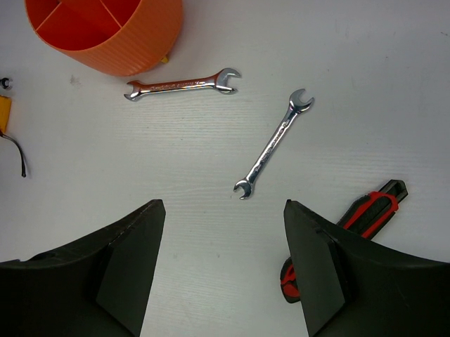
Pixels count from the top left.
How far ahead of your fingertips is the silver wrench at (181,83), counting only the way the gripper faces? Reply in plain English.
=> Counting only the direction the gripper points, the silver wrench at (181,83) is ahead of the jaw tips by 21.2 cm.
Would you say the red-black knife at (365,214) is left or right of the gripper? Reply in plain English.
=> From the hand's current position, the red-black knife at (365,214) is to the right.
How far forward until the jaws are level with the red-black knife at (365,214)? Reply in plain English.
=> The gripper's remaining advance to be level with the red-black knife at (365,214) is 5.6 cm.
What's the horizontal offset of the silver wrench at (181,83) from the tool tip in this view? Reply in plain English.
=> The lateral move that lines the hand up with the silver wrench at (181,83) is 5.1 cm to the left.
